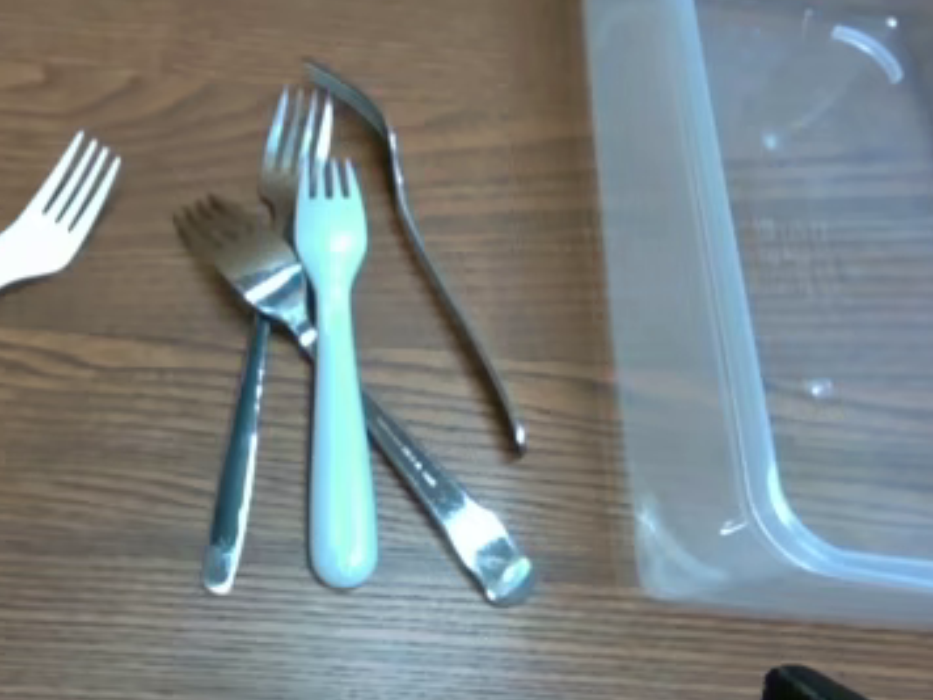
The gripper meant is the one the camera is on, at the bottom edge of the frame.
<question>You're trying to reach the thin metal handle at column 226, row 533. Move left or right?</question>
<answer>Left</answer>
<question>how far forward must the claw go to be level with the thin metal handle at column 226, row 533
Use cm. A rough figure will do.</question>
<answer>16 cm</answer>
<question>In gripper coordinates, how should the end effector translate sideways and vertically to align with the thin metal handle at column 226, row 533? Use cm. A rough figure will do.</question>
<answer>4 cm left, 9 cm down</answer>
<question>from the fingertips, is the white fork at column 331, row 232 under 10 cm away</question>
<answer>No</answer>
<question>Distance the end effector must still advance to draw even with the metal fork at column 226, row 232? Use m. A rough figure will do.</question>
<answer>0.23 m</answer>
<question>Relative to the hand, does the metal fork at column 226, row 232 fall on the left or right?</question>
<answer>Left</answer>
